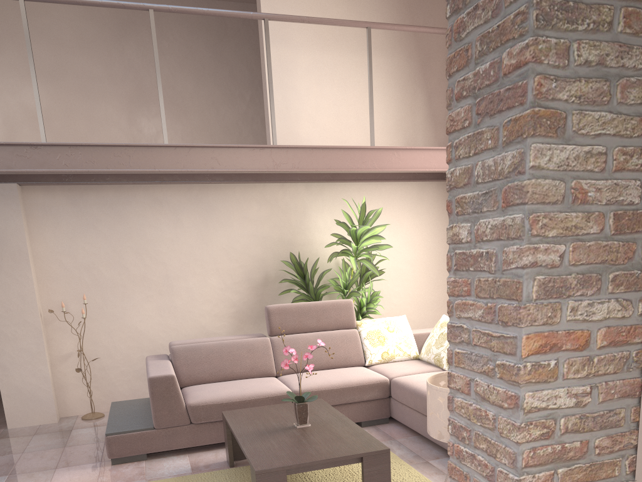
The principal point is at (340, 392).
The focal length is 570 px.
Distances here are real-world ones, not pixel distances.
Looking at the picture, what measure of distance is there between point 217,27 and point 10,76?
7.67ft

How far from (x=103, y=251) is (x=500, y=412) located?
14.8 feet

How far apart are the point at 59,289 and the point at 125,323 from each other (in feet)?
1.99

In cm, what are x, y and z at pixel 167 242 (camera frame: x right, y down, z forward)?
(-159, -139, 525)

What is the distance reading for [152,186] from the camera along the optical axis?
16.8 feet

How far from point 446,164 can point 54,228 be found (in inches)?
139

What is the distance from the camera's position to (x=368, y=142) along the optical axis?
5.75 metres

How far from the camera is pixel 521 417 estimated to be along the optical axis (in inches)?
60.6

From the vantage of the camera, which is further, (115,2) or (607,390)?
(115,2)

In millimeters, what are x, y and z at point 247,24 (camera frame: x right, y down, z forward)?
(-1093, -4363, 6729)

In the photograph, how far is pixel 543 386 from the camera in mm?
1542

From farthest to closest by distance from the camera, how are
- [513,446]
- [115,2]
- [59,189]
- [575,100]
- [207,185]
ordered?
[207,185], [59,189], [115,2], [513,446], [575,100]

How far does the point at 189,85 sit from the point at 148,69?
46 cm

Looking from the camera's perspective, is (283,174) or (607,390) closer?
(607,390)

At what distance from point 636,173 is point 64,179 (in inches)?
188

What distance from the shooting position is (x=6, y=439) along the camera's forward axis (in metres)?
4.66

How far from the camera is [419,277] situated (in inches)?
242

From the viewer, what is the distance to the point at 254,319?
565cm

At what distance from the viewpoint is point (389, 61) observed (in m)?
5.66

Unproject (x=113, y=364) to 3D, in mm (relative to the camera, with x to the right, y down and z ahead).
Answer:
(-2121, -262, 5309)

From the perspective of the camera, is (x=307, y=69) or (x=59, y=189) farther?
(x=307, y=69)

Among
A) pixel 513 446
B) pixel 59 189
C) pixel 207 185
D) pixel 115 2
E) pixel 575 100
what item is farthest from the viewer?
pixel 207 185

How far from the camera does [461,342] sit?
1.78m
